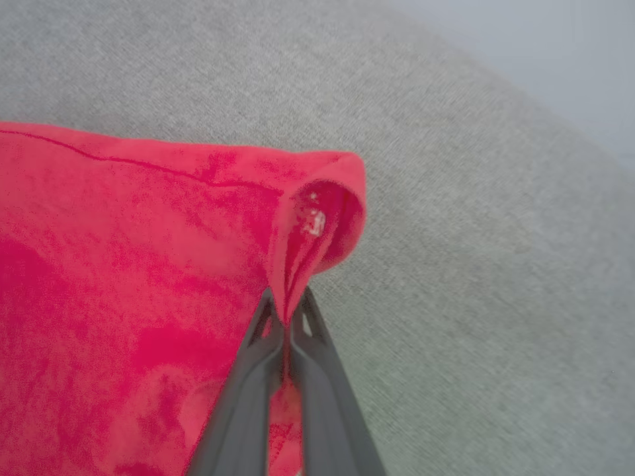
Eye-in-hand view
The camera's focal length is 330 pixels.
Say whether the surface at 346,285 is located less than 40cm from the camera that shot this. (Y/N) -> Y
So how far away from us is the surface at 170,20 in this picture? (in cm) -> It's about 19.2cm away.
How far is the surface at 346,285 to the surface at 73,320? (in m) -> Around 0.131m.
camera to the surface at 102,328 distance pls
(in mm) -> Maybe 139mm.
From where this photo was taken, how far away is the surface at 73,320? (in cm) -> Close to 13.9cm.
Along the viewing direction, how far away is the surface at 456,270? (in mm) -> I'd say 174mm.
